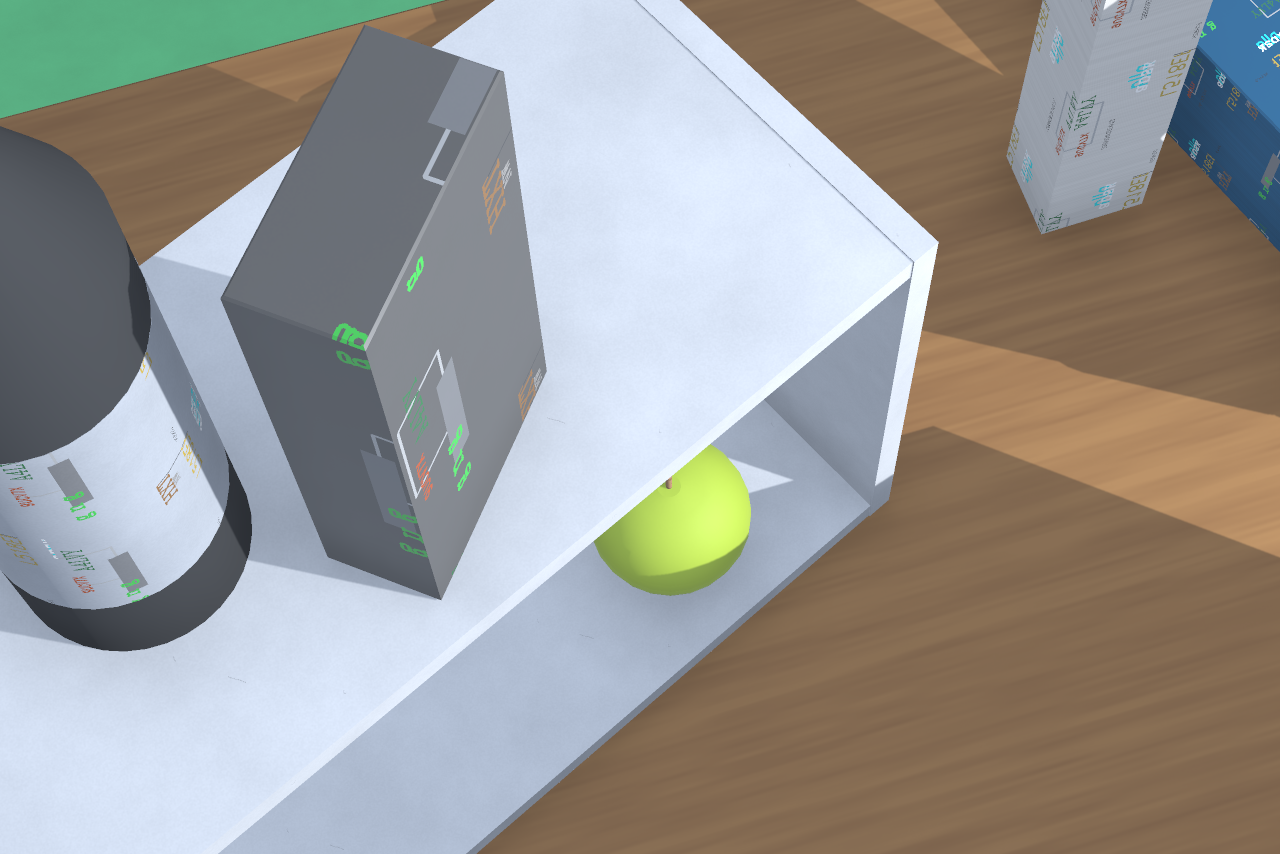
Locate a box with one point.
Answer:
[396, 308]

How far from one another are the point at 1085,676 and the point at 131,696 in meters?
0.410

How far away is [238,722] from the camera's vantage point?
2.379 feet

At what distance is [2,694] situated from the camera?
73.0cm

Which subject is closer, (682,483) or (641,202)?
(641,202)

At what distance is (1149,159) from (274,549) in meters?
0.449

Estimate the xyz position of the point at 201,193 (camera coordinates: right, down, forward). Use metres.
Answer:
(-0.196, -0.104, 1.061)

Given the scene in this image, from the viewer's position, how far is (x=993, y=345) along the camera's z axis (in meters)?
1.022

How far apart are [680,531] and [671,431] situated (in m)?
0.165

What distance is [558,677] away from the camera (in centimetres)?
95.6

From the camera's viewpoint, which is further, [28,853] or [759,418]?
[759,418]

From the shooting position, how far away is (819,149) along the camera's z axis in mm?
799

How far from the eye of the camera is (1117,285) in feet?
3.386

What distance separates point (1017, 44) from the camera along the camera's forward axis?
1082mm

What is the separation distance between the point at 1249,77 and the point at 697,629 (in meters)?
0.325

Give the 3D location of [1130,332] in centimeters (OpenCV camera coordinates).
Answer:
(21.1, -4.1, 102.3)

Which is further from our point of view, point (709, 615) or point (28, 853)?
point (709, 615)

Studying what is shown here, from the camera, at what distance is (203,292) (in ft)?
2.573
